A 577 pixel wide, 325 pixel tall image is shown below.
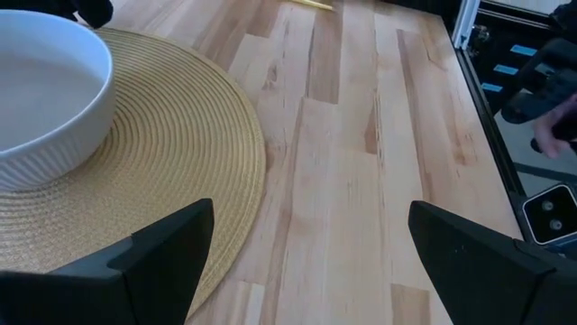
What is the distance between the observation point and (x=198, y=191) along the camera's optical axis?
24.2 cm

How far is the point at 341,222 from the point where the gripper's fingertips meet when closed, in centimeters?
14.6

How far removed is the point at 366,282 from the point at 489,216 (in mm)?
152

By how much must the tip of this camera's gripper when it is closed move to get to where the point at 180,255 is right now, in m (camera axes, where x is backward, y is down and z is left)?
(0.030, 0.005, 0.040)

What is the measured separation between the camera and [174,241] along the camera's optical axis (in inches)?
2.99

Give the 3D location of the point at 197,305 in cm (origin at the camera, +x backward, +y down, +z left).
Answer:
(-19.3, 9.3, 6.2)

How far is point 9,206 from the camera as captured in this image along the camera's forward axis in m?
0.210

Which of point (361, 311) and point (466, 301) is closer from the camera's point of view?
point (466, 301)

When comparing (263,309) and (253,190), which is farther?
(253,190)

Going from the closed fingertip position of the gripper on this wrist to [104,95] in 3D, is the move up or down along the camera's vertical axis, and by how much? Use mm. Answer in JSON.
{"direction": "up", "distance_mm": 67}

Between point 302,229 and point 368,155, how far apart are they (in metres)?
0.112

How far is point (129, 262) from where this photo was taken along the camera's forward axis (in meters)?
0.061

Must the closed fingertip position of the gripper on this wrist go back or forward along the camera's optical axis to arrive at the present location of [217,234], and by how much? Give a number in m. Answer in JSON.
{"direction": "forward", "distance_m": 0.114}

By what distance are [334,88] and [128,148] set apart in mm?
236

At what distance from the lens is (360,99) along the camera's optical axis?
1.157 ft

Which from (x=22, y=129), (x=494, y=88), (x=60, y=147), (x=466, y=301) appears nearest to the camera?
(x=466, y=301)

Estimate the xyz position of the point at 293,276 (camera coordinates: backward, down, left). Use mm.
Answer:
(-216, 82, -2)

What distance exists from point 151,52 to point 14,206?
0.680 feet

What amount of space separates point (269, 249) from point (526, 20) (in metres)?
0.646

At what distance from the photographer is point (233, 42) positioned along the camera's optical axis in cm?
37.7

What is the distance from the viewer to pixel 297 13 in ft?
1.485

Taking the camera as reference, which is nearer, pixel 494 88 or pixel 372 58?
pixel 372 58

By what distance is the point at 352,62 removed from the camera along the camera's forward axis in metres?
0.397

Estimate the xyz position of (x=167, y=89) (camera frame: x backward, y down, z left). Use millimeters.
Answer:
(-305, -80, 130)

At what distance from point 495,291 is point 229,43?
0.382 metres

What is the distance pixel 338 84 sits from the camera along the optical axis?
0.363 metres

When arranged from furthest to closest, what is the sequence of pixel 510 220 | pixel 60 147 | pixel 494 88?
pixel 494 88 → pixel 510 220 → pixel 60 147
